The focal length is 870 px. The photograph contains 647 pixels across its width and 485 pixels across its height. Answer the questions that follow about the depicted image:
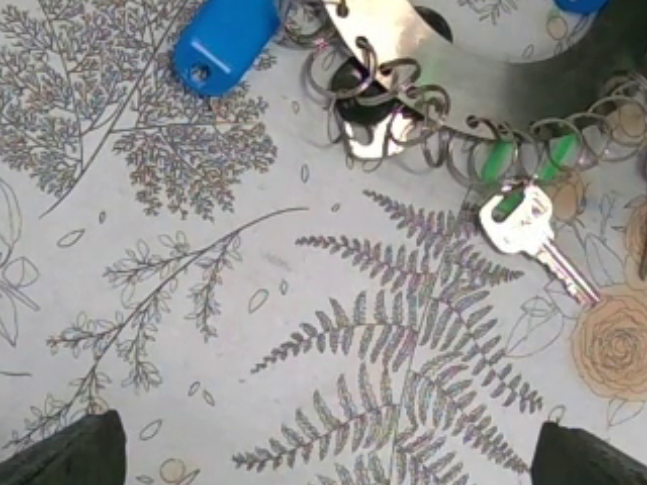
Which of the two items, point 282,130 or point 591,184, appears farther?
point 591,184

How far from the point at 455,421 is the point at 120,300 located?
11.5cm

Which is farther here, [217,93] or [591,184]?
[591,184]

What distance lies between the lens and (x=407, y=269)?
0.942ft

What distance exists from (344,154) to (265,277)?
0.048 m

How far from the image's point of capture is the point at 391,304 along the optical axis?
0.284m

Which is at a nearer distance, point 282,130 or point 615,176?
point 282,130

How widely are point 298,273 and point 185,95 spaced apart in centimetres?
6.6

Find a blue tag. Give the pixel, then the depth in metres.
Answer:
(231, 25), 0.277 metres

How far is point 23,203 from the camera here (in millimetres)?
263

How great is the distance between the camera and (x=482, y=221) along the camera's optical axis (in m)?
0.290

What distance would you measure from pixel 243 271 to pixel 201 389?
1.53 inches

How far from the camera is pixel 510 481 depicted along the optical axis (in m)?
0.285

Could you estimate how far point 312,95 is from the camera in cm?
28.8

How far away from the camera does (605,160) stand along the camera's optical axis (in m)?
0.309

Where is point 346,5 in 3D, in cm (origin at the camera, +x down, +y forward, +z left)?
(-7.5, 28.7, -0.8)

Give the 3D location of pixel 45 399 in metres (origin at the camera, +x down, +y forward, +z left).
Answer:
(0.047, 0.256, 0.083)

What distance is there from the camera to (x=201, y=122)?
0.914ft

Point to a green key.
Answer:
[516, 213]
